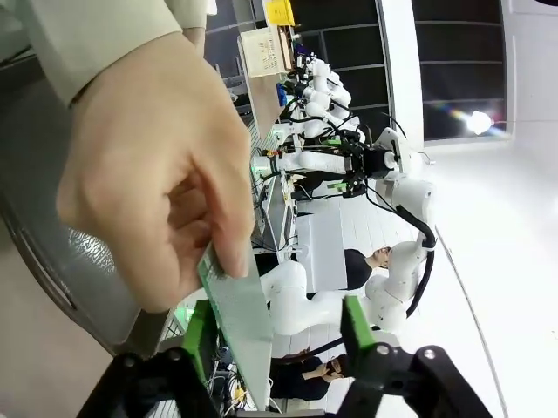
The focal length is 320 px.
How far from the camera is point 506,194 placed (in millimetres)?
3603

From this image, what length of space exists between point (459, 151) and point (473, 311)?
318.9cm

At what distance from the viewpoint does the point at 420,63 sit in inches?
175.82

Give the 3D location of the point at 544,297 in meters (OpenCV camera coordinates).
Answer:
(2.670, 0.856, 2.281)

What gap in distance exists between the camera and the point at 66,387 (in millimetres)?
338

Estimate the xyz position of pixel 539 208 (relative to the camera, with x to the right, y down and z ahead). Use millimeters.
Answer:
(3462, -55, 3186)

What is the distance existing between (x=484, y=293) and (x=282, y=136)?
2.494 m

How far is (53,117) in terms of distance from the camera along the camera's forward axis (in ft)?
0.903

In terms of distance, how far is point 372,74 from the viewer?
4.770 meters

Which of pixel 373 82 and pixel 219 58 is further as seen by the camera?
pixel 373 82

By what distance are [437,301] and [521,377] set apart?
1.201m

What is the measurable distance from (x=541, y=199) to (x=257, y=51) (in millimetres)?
4175

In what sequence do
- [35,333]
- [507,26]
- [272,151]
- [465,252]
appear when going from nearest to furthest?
1. [35,333]
2. [272,151]
3. [465,252]
4. [507,26]

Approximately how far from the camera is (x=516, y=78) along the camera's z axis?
3987mm

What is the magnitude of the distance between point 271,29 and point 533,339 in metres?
3.224

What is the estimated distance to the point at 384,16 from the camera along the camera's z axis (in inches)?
164.41

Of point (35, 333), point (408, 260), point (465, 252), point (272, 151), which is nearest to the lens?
point (35, 333)

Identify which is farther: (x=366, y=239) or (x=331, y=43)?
(x=331, y=43)

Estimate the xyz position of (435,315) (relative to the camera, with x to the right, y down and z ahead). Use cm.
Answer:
(150.1, 99.6, 267.8)

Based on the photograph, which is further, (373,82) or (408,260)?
(373,82)

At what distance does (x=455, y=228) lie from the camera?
11.398 ft

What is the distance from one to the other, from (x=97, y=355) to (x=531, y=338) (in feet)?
10.500

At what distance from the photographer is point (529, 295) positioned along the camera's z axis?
2387 mm
